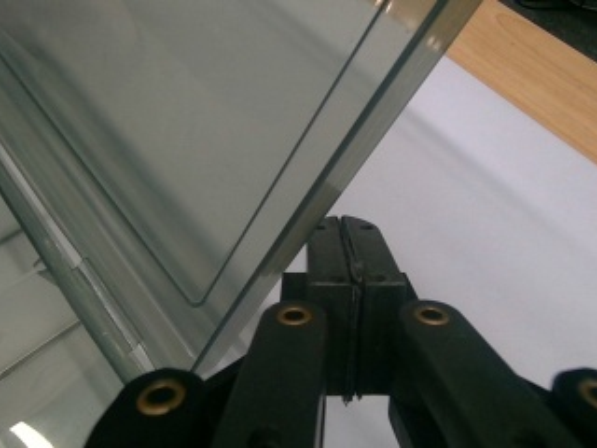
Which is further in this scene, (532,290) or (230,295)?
(532,290)

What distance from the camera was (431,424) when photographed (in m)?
0.065

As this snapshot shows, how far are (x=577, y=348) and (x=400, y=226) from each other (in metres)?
0.080

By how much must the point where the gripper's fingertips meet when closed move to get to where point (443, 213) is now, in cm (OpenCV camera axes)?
(5.3, -1.3, 6.4)

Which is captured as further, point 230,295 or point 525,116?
point 525,116

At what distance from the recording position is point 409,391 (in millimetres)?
68

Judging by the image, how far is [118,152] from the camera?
11.2 cm

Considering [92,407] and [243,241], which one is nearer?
[243,241]

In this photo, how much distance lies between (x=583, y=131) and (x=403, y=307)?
22.0 centimetres

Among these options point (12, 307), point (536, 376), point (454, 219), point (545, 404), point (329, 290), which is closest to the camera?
point (545, 404)

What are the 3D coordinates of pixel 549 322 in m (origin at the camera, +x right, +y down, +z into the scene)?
(0.098, 0.038, 0.155)

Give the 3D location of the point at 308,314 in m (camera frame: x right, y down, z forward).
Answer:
(0.002, 0.016, 0.070)

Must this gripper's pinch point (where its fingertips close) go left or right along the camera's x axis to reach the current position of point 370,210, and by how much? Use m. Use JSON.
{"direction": "right", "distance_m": 0.020}

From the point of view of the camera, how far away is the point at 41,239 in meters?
0.115

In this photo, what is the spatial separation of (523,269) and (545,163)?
2.36 inches

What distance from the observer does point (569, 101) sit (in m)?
0.236

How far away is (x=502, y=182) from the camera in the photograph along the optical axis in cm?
18.5

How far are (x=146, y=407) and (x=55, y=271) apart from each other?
0.074m

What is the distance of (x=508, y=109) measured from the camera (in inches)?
8.08

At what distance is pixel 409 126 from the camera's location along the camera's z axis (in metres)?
0.197

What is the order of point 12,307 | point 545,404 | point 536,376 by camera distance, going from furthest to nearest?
point 536,376, point 12,307, point 545,404

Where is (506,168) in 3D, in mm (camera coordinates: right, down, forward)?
(98, -26, 188)

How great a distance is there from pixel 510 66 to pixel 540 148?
8.0 centimetres

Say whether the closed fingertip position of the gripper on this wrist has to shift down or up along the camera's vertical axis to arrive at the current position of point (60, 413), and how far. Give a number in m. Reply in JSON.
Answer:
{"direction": "down", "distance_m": 0.054}

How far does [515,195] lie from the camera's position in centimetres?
18.2

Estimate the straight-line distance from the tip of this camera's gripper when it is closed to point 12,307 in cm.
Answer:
9.5

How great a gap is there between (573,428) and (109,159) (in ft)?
0.385
